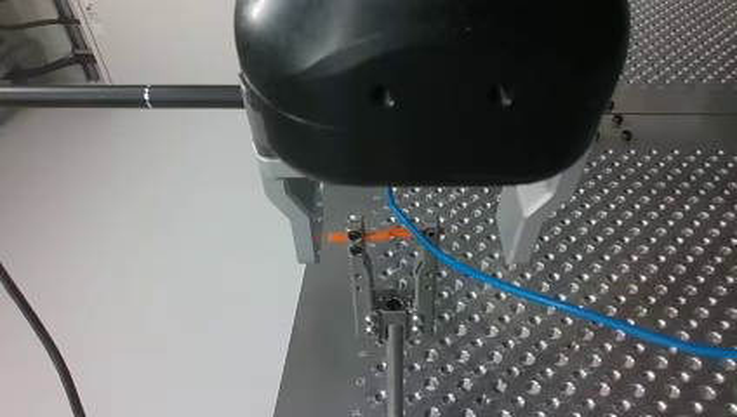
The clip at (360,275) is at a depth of 19.4 cm.
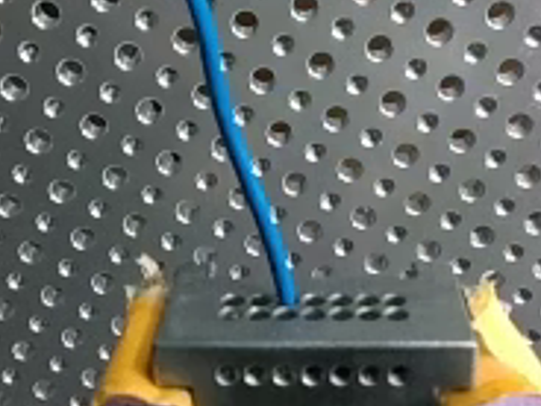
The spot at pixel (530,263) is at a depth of 32.8 cm.
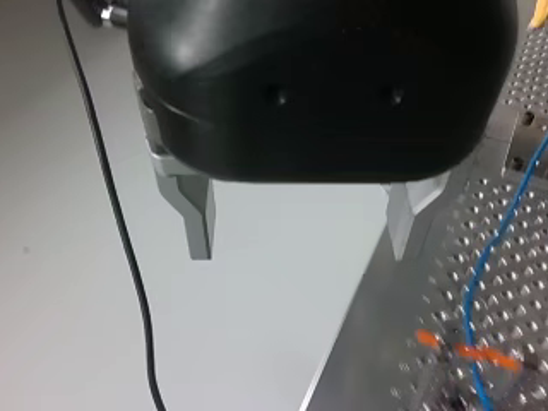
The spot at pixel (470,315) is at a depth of 37.5 cm.
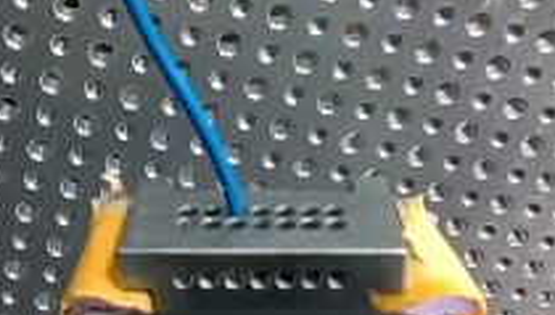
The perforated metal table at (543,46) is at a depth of 29.8 cm.
